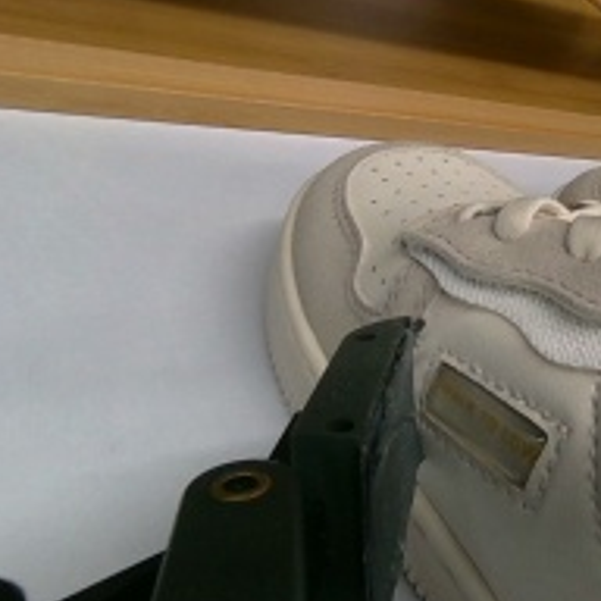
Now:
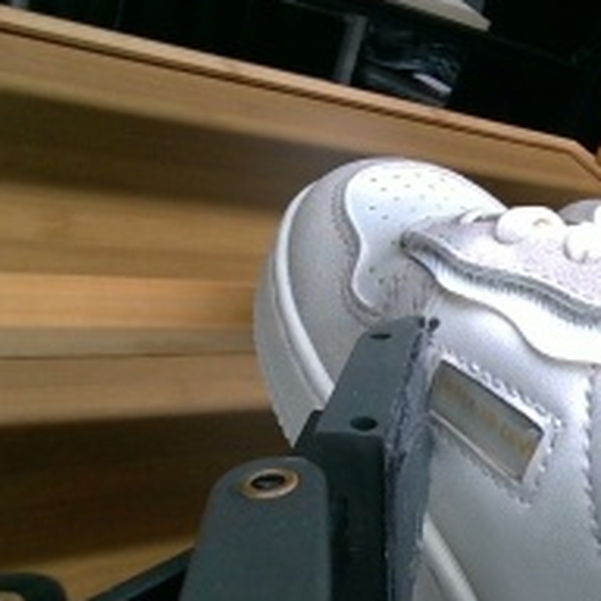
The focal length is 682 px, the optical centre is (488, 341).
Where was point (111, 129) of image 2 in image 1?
out of view
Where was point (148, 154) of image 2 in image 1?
out of view
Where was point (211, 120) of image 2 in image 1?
out of view
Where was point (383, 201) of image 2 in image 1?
moved
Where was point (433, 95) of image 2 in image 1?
out of view
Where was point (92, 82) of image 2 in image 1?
out of view
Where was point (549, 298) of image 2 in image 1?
moved
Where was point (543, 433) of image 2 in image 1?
moved
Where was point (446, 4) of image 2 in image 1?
out of view
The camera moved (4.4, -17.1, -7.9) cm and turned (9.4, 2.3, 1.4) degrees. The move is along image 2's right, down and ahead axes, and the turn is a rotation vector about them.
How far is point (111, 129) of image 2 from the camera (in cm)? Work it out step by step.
In image 1: out of view, so can't triangulate
Estimated depth ≈ 25.3 cm
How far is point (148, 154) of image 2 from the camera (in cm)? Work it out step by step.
In image 1: out of view, so can't triangulate
Estimated depth ≈ 24.9 cm
